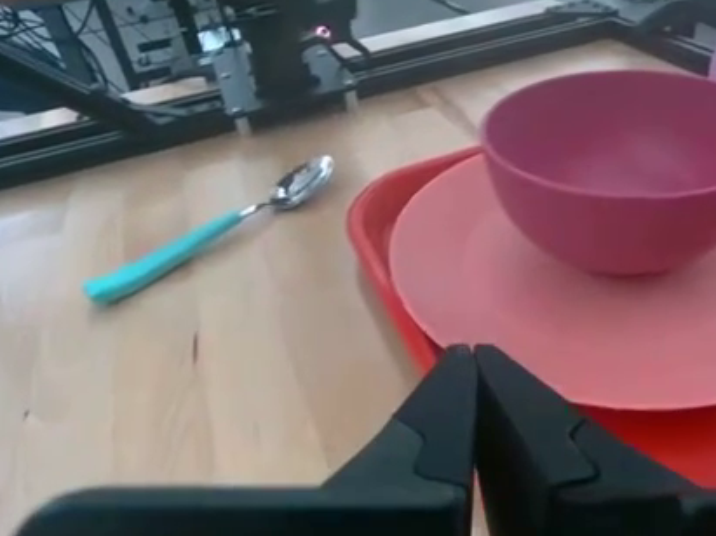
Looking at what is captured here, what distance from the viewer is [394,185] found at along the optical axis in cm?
39.3

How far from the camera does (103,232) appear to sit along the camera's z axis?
45.4 centimetres

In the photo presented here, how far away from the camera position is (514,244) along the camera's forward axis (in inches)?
13.41

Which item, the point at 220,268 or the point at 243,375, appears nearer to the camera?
the point at 243,375

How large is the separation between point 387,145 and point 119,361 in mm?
276

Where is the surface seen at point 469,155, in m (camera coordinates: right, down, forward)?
(0.082, -0.082, 0.406)

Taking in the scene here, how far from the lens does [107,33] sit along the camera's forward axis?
2.78 meters

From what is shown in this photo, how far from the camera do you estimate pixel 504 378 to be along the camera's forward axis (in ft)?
0.28

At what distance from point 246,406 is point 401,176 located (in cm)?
19.2

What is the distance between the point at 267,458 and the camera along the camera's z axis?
262 mm

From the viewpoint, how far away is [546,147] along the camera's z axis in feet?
1.09

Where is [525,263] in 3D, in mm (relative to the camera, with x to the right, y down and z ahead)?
(100, -3, 325)

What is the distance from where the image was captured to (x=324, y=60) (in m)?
0.59

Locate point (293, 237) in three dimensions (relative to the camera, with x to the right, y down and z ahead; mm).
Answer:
(-44, -21, 403)

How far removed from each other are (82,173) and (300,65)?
22.5 cm

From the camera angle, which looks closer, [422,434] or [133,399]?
[422,434]

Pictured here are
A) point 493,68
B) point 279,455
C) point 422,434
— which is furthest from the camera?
point 493,68

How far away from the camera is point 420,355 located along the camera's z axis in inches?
10.33

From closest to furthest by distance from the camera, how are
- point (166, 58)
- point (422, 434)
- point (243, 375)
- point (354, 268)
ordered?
1. point (422, 434)
2. point (243, 375)
3. point (354, 268)
4. point (166, 58)

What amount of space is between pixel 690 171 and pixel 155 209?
1.275 feet

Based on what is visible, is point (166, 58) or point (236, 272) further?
point (166, 58)

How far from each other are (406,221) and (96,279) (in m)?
0.20

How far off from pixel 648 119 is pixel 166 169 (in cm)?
40.0
